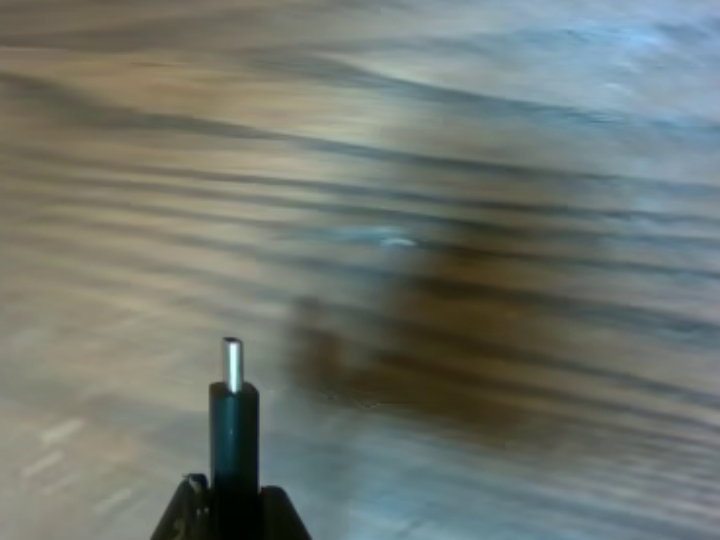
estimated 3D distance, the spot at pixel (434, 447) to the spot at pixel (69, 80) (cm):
10.8
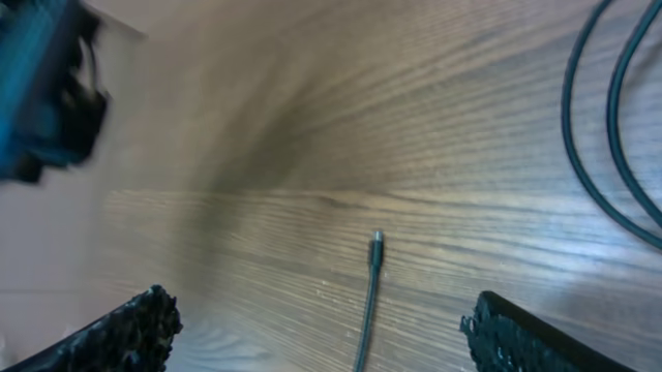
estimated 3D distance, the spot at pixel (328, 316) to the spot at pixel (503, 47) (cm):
25.3
